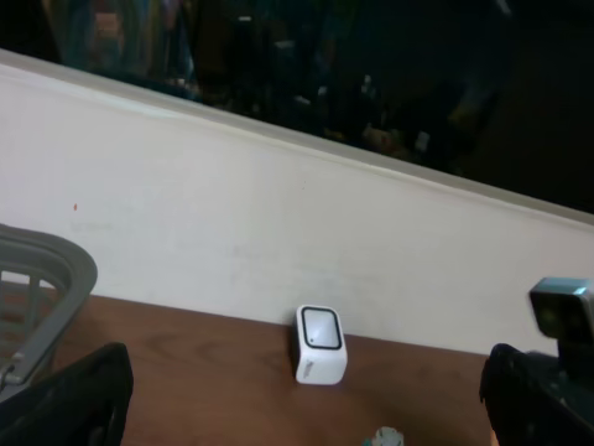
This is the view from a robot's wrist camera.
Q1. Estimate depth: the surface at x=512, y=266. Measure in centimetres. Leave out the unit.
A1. 82.5

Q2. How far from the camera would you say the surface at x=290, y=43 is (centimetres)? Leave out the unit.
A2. 64.0

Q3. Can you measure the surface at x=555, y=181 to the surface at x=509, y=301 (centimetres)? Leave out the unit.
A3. 27.2

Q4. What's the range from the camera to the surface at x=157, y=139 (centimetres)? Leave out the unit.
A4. 62.8

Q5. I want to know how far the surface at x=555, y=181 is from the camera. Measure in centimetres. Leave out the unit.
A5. 81.2

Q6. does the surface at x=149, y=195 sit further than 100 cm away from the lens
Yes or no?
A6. no

